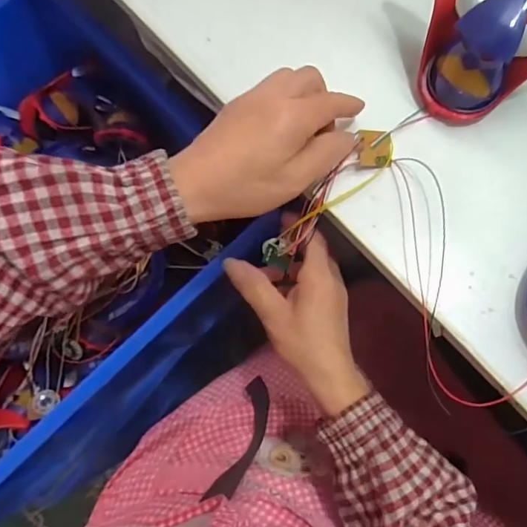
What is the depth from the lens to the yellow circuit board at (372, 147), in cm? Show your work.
Edges: (374, 130), (374, 169)
Physical span across the view ≈ 2.7 cm
Span in pixels = 169 - 130 = 39 px
Focal length ≈ 450 px
Depth = focal length · physical span / span in pixels = 450 · 2.7 / 39 = 31.2 cm
